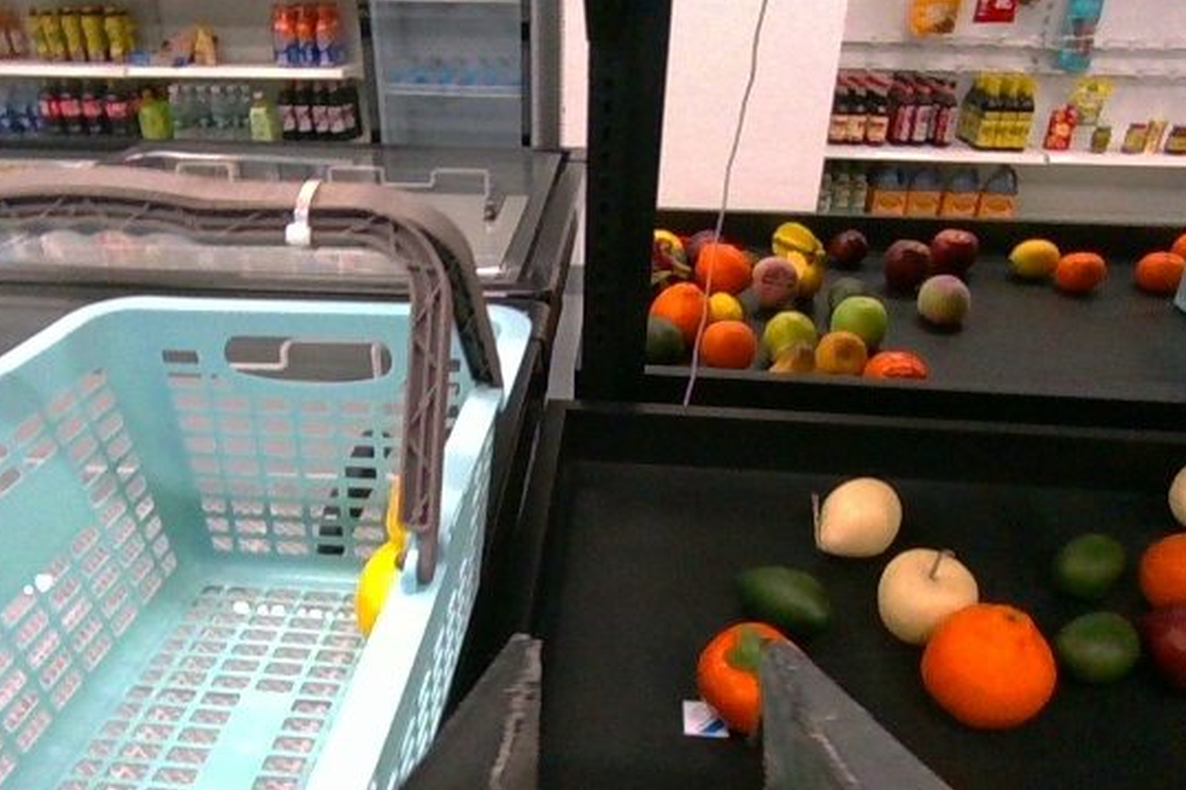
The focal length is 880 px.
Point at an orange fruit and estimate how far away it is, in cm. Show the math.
Location: (729, 346)
Edges: (700, 344), (758, 344)
Apparent span = 758 - 700 = 58 px
True span: about 8.0 cm
Depth = focal length * true span / apparent span = 880 * 8.0 / 58 = 121.4 cm
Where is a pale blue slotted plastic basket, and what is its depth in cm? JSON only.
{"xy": [137, 727], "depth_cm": 48.8}
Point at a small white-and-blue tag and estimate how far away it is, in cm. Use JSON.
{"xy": [700, 720], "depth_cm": 70.3}
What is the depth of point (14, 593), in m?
0.454
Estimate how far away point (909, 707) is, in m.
0.714
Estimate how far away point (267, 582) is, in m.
0.593
